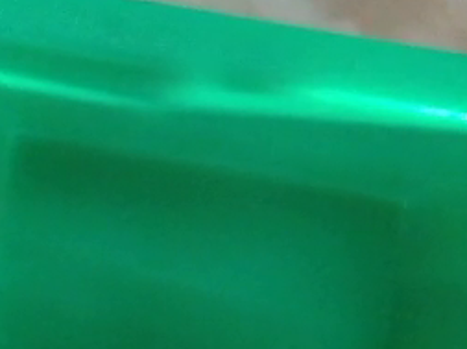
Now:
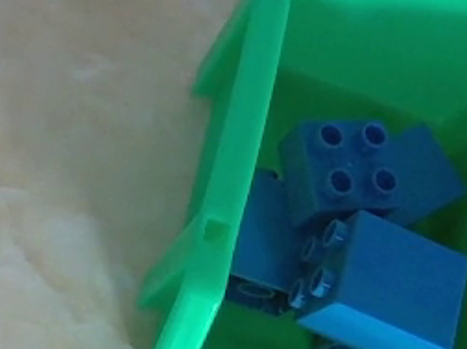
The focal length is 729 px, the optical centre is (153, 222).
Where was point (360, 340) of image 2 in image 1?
out of view
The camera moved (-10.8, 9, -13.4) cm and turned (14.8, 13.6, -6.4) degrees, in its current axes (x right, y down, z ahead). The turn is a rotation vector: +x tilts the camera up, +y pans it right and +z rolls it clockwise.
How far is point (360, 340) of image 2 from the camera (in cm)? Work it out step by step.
Same point in image 1: out of view, so can't triangulate
Depth ≈ 22.6 cm
